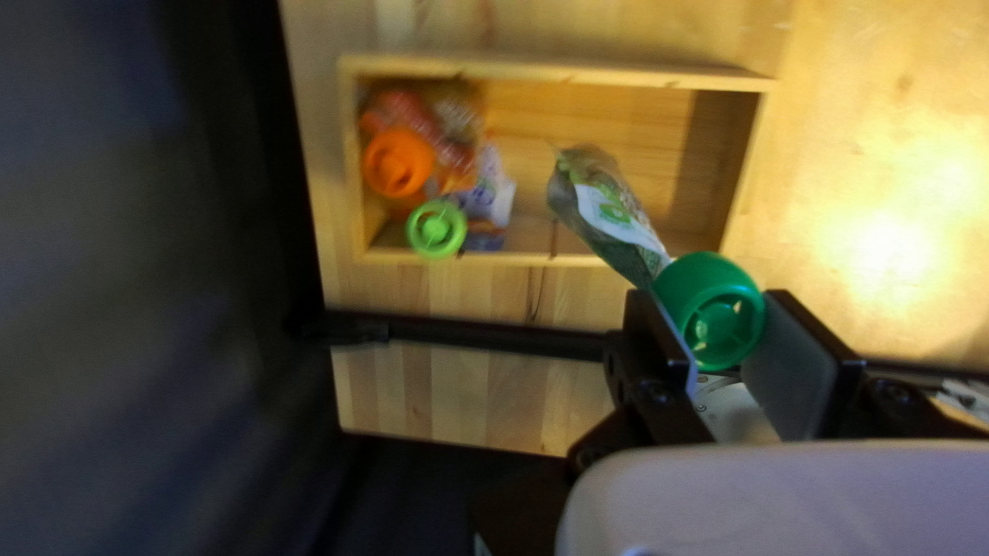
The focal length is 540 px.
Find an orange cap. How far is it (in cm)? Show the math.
Pixel: (399, 162)
Endpoints: (374, 191), (419, 137)
Size in the image = √((419 − 374)² + (191 − 137)²) = 70 px
True size ≈ 3.5 cm
Depth = focal length × true size / size in the image = 540 × 3.5 / 70 = 27.0 cm
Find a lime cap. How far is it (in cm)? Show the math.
Pixel: (437, 229)
Endpoints: (405, 233), (467, 224)
Size in the image = √((467 − 405)² + (233 − 224)²) = 63 px
True size ≈ 3.3 cm
Depth = focal length × true size / size in the image = 540 × 3.3 / 63 = 28.3 cm
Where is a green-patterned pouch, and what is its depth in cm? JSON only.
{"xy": [612, 210], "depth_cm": 19.2}
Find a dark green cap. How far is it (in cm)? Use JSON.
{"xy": [712, 308], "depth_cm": 15.0}
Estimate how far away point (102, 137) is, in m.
0.43
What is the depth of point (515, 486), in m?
0.10
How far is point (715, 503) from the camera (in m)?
0.07
